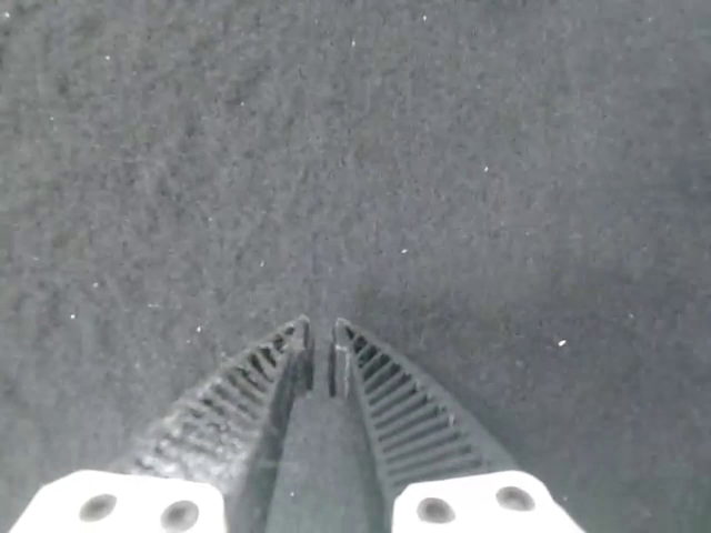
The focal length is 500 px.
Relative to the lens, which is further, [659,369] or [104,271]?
[104,271]

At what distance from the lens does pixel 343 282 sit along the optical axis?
0.140 metres

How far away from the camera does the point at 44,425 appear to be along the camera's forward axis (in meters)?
0.148

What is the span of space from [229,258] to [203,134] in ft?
0.123

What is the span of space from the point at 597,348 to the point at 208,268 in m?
0.108

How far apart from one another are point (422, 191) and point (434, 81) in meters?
0.031

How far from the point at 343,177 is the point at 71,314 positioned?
90 millimetres

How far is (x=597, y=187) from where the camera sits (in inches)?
5.27

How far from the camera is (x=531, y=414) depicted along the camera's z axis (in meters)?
0.132

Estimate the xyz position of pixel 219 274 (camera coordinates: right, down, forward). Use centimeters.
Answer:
(-3.7, 0.5, 14.5)

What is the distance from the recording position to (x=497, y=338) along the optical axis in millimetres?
134

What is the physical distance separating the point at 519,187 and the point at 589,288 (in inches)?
1.26

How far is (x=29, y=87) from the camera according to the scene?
15.8 cm

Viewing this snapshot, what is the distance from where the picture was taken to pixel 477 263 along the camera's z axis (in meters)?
0.136

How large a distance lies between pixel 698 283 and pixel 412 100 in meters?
0.089

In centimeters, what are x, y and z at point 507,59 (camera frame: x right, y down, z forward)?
(4.3, -5.5, 13.9)

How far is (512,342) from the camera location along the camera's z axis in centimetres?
13.4

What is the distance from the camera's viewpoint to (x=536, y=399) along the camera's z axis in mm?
132

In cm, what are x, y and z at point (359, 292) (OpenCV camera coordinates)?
(0.3, 0.9, 13.9)
